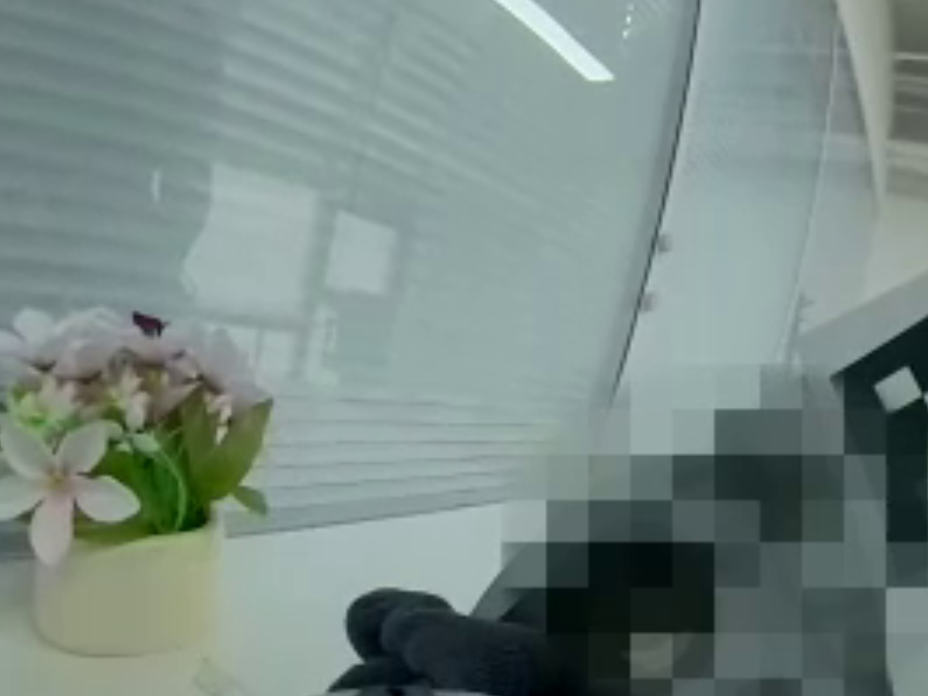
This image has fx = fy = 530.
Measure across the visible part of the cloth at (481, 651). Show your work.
Actual size: about 7.2 cm
Endpoints: (349, 635), (572, 662)
Size in the image = sqrt((572 - 349)^2 + (662 - 635)^2) = 225 px
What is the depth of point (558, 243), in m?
0.620
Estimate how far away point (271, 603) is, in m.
0.377
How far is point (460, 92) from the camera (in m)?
0.468
